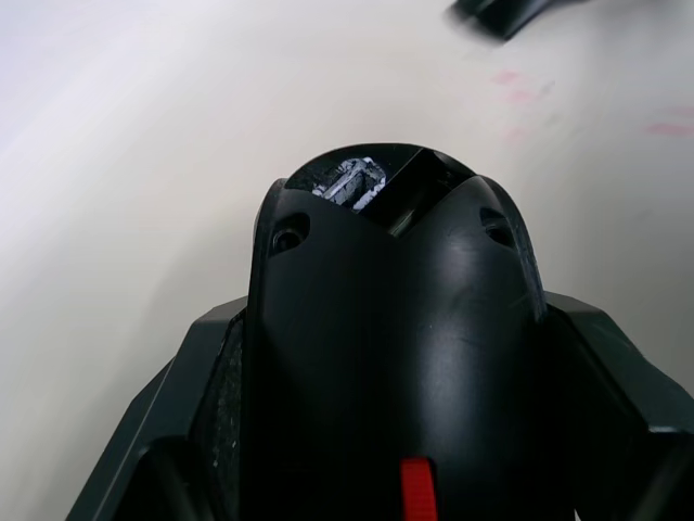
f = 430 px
> Along the viewing direction, how far away is the spot at pixel <323, 313>?
77 mm.
> Distance of the spot at pixel <497, 303> from the lens?
80 mm.
> What's the depth to the spot at pixel <367, 310>?
78 mm.
> Please tell me the depth of the spot at pixel <498, 363> as seen from the camera.
75 mm.
